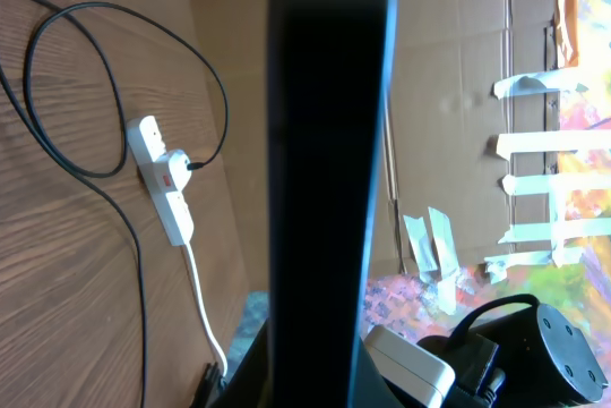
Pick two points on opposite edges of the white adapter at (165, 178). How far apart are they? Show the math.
True size ≈ 6.1 cm
Edges: (148, 186), (187, 170)
Size in pixels = √((187 − 148)² + (186 − 170)²) = 42 px
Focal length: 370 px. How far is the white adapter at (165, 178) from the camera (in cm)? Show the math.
Depth = focal length × true size / size in pixels = 370 × 6.1 / 42 = 53.7 cm
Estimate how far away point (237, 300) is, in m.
0.916
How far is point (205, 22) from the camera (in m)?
0.903
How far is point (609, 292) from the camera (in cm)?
105.3
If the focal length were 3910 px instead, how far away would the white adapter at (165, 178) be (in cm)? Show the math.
Depth = focal length × true size / size in pixels = 3910 × 6.1 / 42 = 567.9 cm
